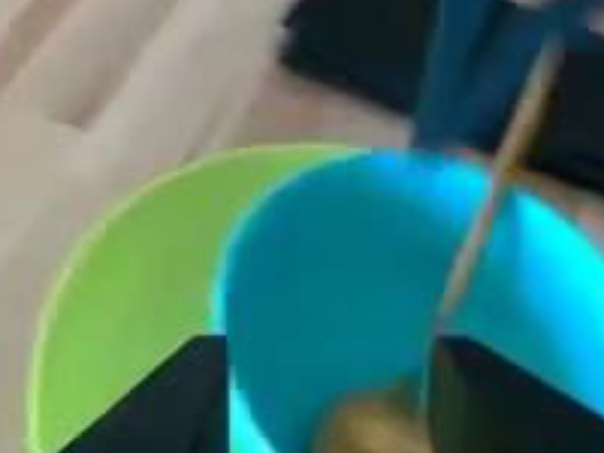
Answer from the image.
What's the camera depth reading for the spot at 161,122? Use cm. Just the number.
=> 45.1
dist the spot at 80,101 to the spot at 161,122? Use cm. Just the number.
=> 3.8
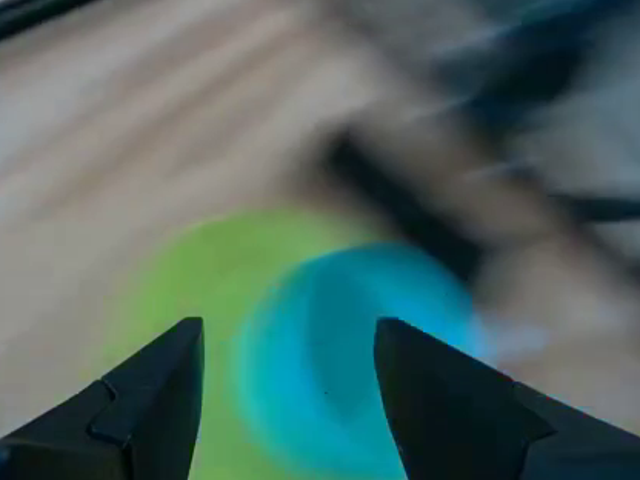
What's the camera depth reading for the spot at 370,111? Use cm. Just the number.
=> 60.0
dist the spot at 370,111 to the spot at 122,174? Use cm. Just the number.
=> 31.8
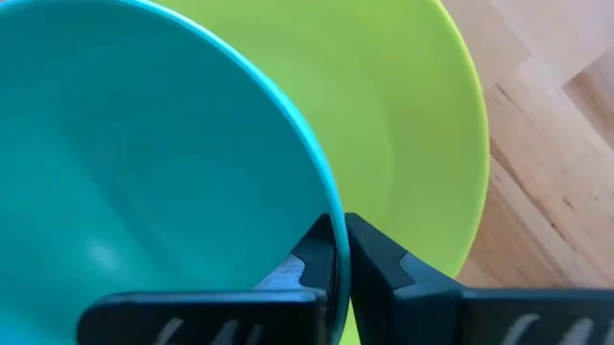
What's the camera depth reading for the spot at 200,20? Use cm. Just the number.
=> 16.6
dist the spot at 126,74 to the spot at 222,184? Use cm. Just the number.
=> 5.4
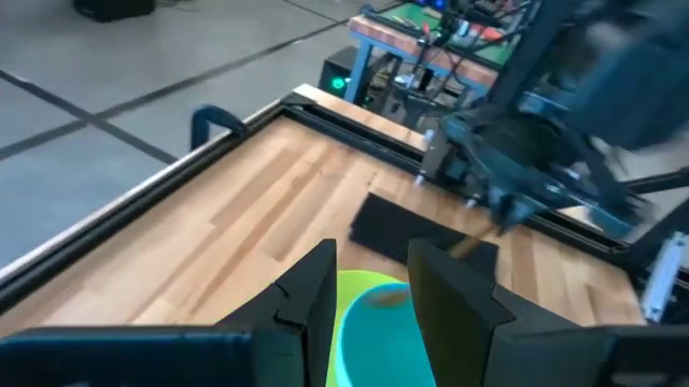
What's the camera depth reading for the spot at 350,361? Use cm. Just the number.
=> 31.2
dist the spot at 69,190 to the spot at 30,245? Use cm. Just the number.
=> 31.6
